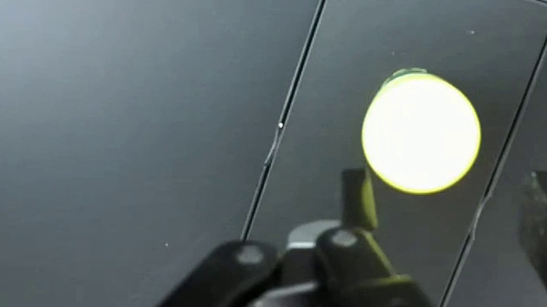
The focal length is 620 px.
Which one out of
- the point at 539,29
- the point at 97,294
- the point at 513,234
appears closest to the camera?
the point at 539,29

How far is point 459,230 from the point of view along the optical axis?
0.29 m

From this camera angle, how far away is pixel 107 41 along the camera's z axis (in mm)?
373

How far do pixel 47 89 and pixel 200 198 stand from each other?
0.365 ft

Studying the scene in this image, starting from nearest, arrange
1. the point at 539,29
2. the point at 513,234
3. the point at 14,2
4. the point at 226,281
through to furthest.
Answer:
the point at 226,281 < the point at 539,29 < the point at 513,234 < the point at 14,2

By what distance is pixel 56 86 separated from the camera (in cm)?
38.4

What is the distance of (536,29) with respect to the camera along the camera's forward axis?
0.25m

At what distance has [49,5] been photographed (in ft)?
1.23

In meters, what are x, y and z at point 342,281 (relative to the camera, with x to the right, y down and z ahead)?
(0.012, 0.022, 0.109)

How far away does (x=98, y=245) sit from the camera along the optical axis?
39.8 centimetres

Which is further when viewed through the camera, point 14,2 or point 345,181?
point 14,2

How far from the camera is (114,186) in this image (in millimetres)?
389

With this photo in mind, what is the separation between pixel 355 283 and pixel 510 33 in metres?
0.19

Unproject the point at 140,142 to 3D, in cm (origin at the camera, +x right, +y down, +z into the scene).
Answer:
(-7.8, -0.7, 38.0)

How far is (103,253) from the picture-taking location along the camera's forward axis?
0.40 metres

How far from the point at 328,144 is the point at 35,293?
0.776 ft

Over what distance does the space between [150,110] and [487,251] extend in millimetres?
213

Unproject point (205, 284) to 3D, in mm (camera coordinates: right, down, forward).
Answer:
(-12, 23, 112)

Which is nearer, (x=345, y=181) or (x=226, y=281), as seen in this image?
(x=226, y=281)

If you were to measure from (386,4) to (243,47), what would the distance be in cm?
11.5

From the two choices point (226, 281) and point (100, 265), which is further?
point (100, 265)

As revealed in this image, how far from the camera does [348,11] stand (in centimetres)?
26.7

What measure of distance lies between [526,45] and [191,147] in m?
0.20
